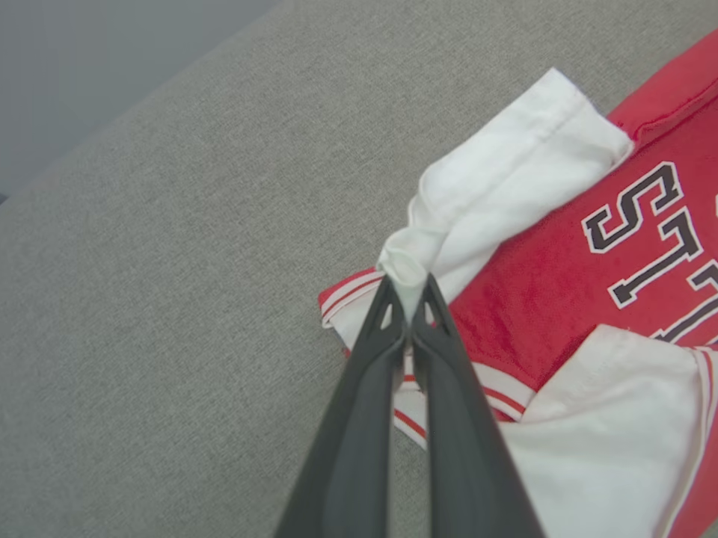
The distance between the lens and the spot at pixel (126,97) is 500 mm.
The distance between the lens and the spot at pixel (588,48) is 219 mm.
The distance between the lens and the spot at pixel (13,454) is 236 mm.
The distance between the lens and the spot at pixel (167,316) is 232 mm.
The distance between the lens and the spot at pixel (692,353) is 161 mm.
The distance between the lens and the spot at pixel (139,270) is 244 mm.
